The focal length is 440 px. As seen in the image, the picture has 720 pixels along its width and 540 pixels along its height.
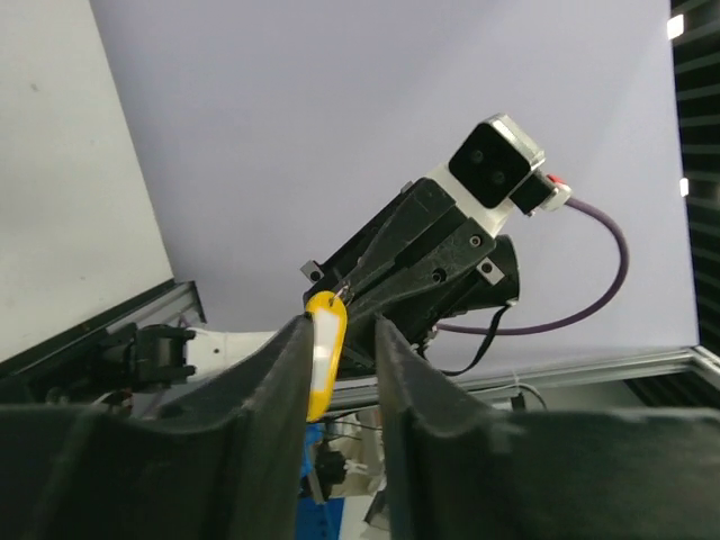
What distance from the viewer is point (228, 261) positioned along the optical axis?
0.877m

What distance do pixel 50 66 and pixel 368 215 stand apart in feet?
1.737

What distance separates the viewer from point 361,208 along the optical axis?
0.821 meters

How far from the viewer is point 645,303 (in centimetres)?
80.8

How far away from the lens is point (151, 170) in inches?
33.23

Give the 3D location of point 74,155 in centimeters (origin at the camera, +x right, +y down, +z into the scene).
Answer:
(-41.0, -17.3, 63.5)

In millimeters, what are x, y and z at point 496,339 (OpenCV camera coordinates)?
(269, 124, 855)

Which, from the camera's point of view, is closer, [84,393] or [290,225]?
[84,393]

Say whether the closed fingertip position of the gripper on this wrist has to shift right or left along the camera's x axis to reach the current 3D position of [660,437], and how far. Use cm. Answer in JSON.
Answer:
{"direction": "right", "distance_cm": 2.8}

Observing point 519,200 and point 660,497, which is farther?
point 519,200

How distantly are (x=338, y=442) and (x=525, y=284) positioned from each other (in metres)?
1.065

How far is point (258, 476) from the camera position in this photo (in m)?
0.073

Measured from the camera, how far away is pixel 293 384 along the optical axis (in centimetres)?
10.5

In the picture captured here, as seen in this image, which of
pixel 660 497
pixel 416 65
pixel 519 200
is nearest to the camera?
pixel 660 497

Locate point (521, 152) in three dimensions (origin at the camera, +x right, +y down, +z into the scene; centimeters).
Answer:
(9.2, -6.9, 24.7)

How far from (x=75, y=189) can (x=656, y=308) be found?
3.251 feet

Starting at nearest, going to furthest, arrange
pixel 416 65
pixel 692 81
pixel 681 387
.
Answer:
pixel 416 65 < pixel 692 81 < pixel 681 387

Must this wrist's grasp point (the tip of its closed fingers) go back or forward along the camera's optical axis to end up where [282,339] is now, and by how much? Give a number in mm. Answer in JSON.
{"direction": "back", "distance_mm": 30}

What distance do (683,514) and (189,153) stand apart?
90.1 cm

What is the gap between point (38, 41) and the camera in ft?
1.973

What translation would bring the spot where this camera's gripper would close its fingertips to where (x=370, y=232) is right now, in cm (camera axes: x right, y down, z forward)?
(1.3, -4.2, 11.2)

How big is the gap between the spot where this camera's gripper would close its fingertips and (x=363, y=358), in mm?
84

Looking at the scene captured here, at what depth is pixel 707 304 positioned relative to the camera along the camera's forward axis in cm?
288.6

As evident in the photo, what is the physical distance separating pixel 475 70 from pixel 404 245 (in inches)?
24.94

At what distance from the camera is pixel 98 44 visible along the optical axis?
722 millimetres

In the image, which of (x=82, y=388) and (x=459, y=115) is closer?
(x=82, y=388)

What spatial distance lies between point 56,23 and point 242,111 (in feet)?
0.950
